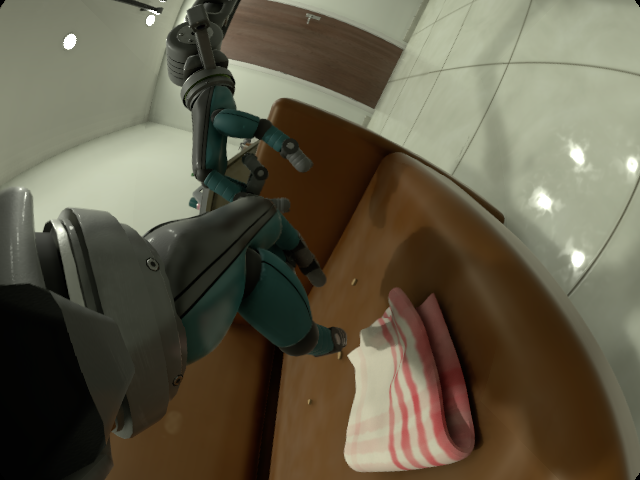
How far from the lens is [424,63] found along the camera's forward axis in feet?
4.151

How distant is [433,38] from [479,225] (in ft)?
6.459

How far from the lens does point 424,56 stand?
4.235 ft

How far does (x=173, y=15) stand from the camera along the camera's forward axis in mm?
1451

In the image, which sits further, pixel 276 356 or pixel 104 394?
pixel 276 356

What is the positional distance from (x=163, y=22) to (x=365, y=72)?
2346 millimetres

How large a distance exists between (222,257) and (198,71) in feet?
0.789

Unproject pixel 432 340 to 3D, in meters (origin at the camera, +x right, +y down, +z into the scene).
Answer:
(0.067, 0.060, 0.122)

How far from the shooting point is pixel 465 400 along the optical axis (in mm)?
87

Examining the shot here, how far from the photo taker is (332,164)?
0.382 m

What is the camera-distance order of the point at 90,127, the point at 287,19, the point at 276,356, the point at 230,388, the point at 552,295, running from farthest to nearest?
the point at 287,19 > the point at 90,127 > the point at 276,356 > the point at 230,388 > the point at 552,295

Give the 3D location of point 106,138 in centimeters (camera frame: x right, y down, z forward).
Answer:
(-207.8, -98.8, 150.8)

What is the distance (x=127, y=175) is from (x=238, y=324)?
144.8 cm

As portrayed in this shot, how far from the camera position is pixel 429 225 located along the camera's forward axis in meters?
0.188

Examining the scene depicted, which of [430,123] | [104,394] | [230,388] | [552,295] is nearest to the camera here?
[104,394]

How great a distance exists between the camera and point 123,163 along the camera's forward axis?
4.353ft

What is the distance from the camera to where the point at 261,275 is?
0.285ft

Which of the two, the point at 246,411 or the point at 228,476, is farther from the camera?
the point at 246,411

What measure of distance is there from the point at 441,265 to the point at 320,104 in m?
2.524

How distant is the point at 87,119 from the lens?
1219 millimetres

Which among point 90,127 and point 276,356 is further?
point 90,127

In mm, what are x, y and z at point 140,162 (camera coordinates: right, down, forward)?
(-1408, -608, 1432)

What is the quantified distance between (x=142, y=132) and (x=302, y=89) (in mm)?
1796
